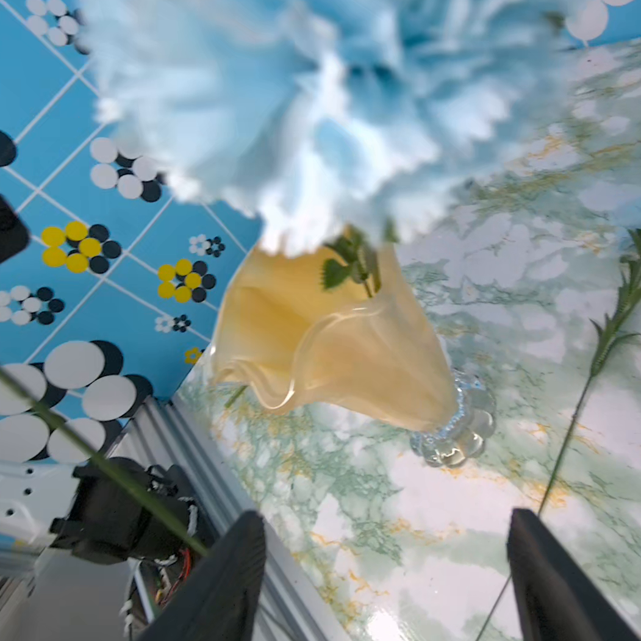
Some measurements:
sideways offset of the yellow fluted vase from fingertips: Left: 3.6 cm.
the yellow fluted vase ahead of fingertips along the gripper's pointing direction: 11.3 cm.
